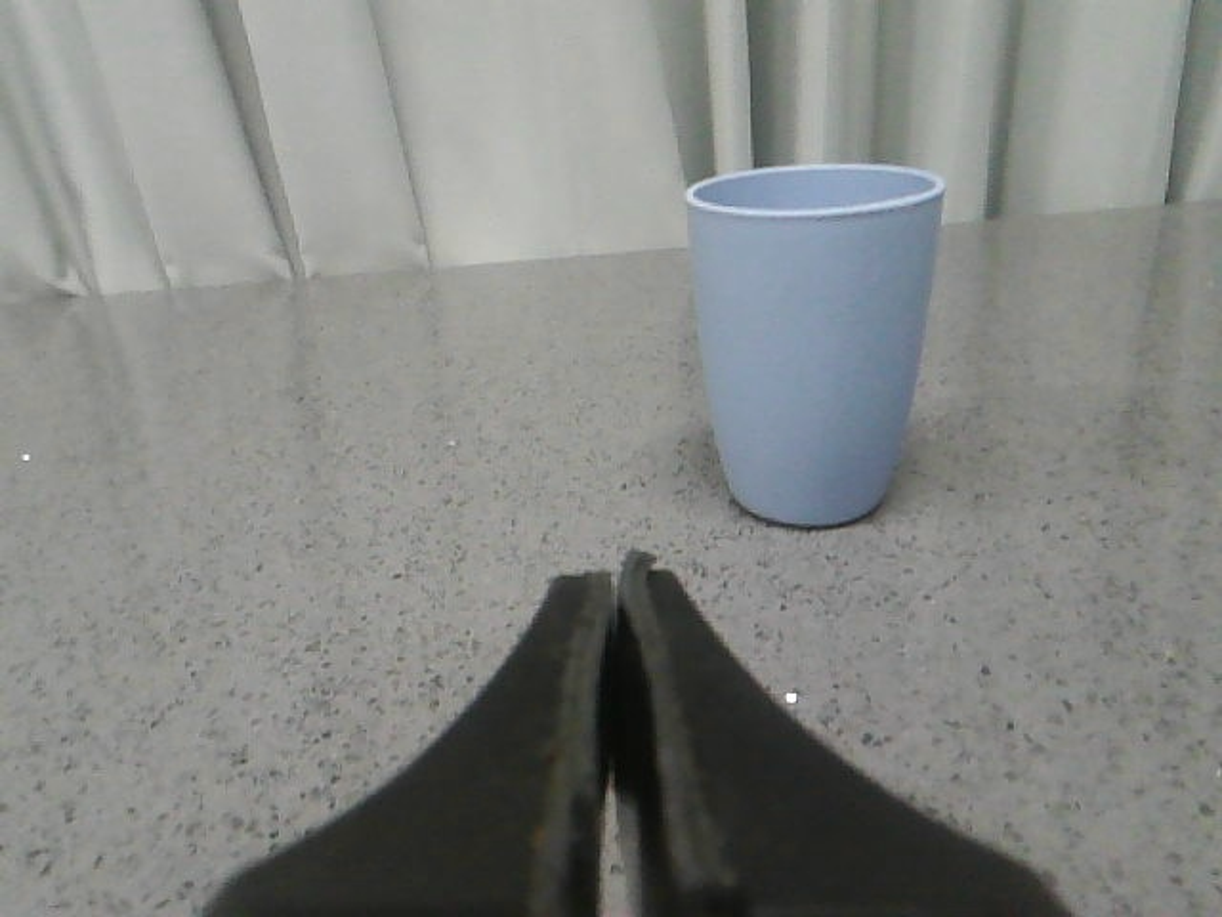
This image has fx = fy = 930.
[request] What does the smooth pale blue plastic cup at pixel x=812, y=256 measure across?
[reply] 6.7 cm.
